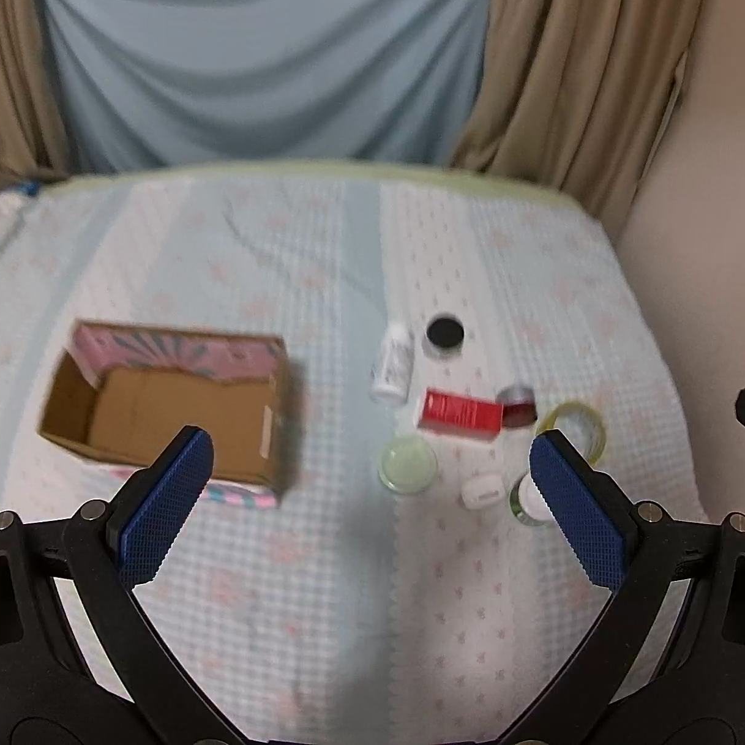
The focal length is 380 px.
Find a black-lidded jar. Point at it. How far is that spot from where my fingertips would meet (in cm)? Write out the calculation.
Where the fingertips would meet: at (372, 429), depth ≈ 13.1 cm
Black-lidded jar: at (445, 334), depth ≈ 52.4 cm
Forward = object depth − fingertip depth = 52.4 − 13.1 = 39.3 cm
Right of the fingertips ≈ 10.3 cm
Down from the fingertips ≈ -3.0 cm
Total distance = √(forward² + right² + down²) = √(39.3² + 10.3² + (-3.0)²) = 40.7 cm
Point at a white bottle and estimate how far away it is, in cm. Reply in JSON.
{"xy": [392, 368], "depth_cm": 49.1}
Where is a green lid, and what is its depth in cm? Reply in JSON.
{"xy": [408, 463], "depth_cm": 44.8}
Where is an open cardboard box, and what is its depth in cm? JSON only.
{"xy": [166, 409], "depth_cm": 45.6}
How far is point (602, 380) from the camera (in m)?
0.531
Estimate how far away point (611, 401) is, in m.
0.506
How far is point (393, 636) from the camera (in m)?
0.316
